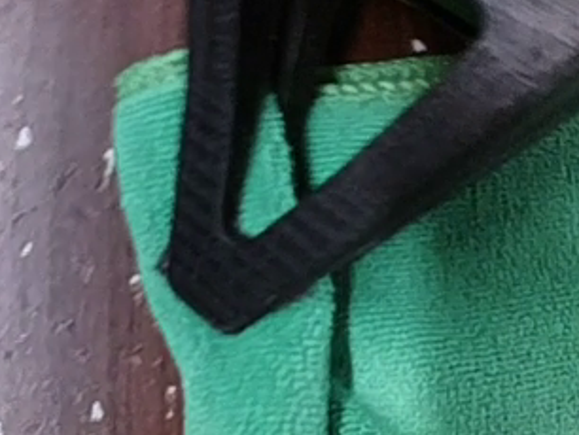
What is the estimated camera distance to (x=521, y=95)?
2.65 inches

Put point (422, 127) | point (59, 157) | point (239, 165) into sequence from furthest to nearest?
point (59, 157) → point (239, 165) → point (422, 127)

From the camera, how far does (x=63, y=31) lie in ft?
0.406

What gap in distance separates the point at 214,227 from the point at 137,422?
45 mm

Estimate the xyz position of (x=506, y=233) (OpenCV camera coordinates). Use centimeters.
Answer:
(4.1, 0.3, 11.6)

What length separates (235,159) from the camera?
0.095 m

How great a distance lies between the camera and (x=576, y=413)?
0.112 meters

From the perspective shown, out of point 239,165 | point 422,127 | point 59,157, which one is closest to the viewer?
point 422,127

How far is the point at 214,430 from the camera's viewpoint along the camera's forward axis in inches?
3.93

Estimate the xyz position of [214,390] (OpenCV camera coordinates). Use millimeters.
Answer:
(-12, 28, 101)

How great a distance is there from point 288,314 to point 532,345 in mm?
49

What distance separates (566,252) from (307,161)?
0.175ft

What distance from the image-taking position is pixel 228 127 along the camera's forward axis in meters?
0.092

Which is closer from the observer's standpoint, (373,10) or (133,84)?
(133,84)

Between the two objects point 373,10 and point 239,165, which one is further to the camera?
point 373,10

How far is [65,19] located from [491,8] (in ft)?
0.302

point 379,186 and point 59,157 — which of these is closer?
point 379,186

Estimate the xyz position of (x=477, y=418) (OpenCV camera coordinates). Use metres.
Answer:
(0.034, 0.036, 0.109)

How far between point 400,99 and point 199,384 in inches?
2.55

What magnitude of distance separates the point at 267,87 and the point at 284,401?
1.94 inches

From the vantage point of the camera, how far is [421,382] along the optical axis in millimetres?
109

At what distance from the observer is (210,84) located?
9.1 cm

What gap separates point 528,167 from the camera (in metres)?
0.118
